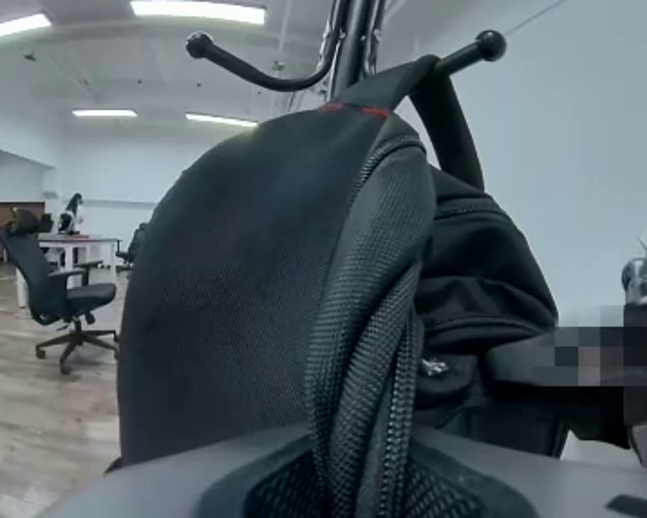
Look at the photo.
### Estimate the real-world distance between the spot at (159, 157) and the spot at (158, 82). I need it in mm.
1396 millimetres

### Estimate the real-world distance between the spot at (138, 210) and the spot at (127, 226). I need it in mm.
358 millimetres

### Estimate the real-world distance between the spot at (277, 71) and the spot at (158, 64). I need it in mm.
2125 millimetres

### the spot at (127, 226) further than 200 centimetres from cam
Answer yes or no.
Yes

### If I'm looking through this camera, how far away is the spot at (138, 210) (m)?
4.681 metres

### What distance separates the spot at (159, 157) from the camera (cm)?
477.7 centimetres

